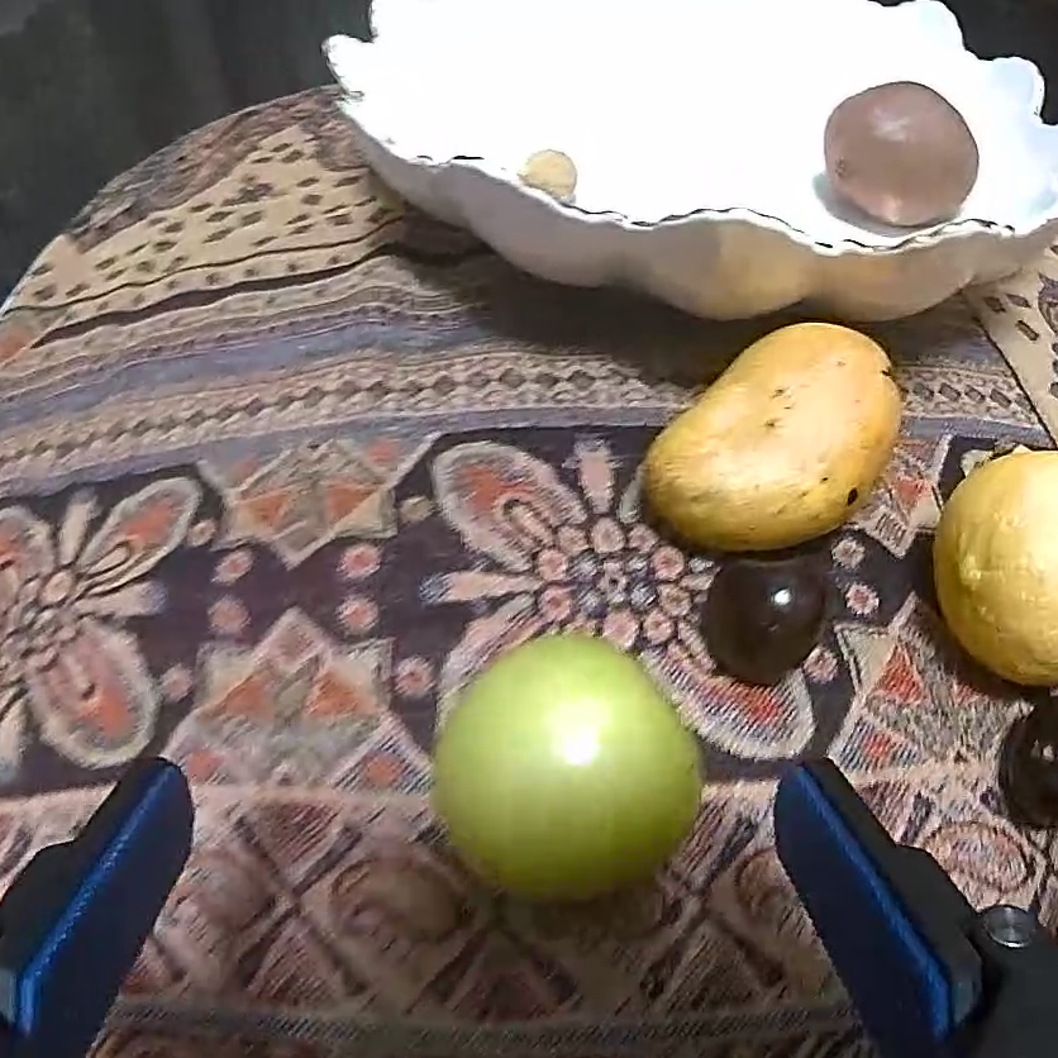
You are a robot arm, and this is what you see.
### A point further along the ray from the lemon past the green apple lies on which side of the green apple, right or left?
left

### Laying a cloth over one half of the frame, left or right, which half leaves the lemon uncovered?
left

